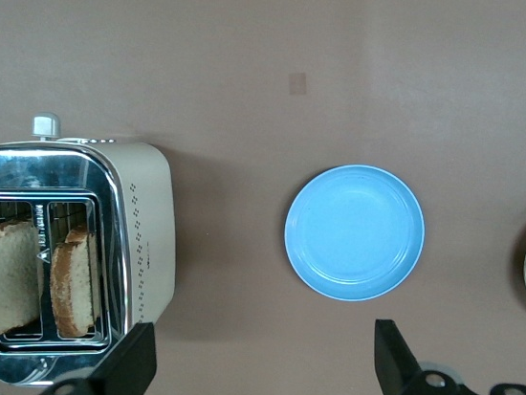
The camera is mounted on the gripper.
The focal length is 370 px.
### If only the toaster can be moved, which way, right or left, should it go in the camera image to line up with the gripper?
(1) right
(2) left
1

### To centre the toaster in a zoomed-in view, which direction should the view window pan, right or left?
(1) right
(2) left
2

